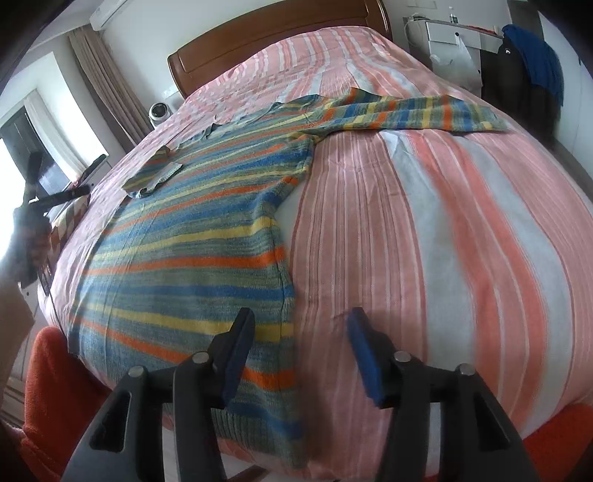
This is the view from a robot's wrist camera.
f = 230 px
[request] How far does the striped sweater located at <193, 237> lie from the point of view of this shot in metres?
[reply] 0.192m.
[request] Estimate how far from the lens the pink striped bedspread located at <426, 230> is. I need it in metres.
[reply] 0.140m.
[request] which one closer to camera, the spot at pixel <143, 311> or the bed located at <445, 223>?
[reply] The bed located at <445, 223>.
